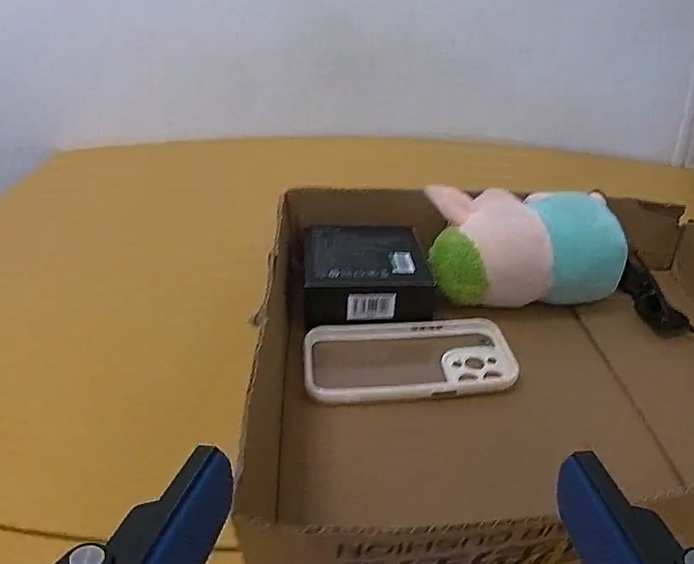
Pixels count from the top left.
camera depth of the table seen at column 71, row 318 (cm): 41.0
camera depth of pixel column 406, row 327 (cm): 38.6
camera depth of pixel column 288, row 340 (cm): 37.5
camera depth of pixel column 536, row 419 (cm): 31.7
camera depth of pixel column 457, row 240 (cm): 39.1
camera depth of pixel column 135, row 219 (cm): 58.4
